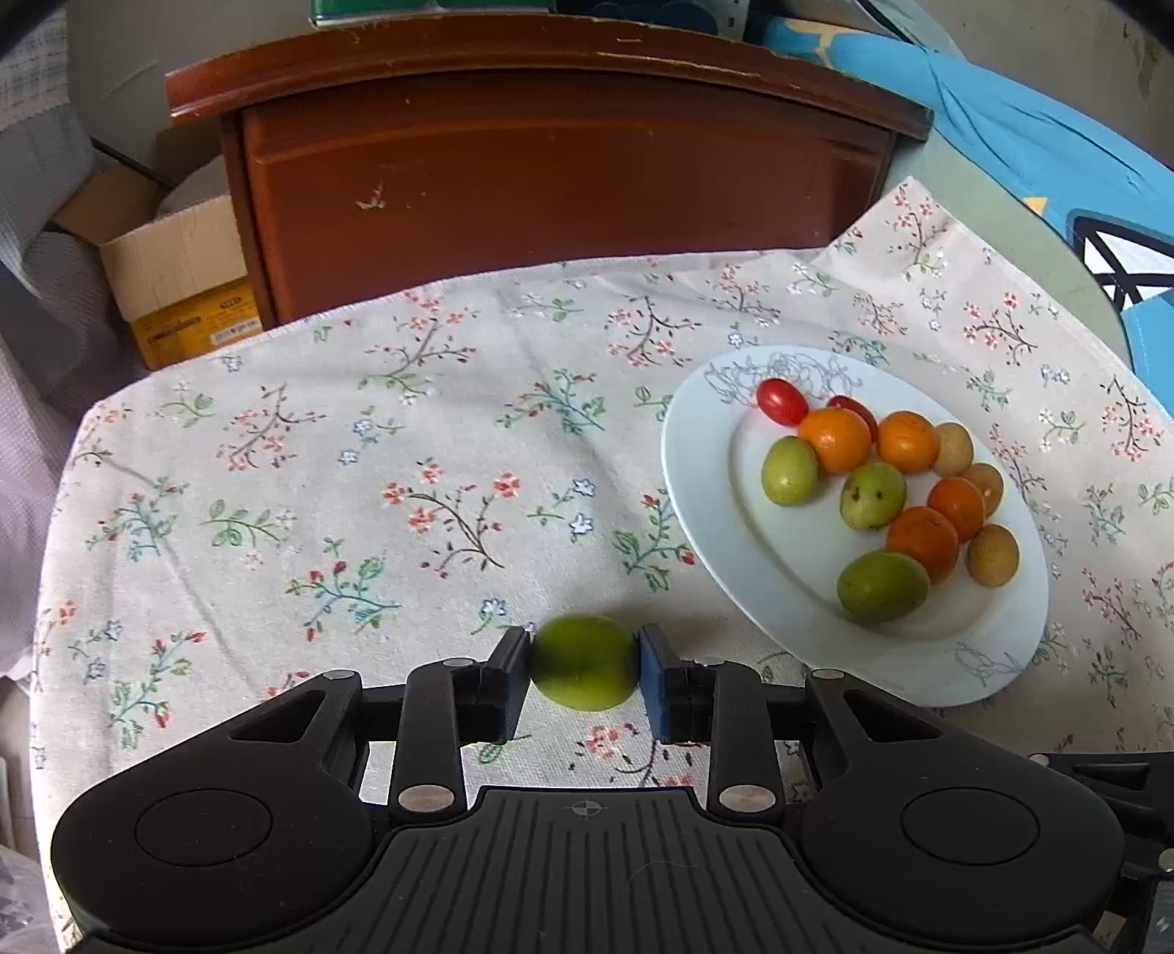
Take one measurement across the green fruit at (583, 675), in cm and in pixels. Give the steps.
Physical size ≈ 2.7 cm
Endpoints: (582, 711), (586, 615)
Size in the image = √((586 − 582)² + (711 − 615)²) = 96 px
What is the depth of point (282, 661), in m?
0.16
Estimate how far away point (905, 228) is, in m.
0.32
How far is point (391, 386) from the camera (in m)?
0.25
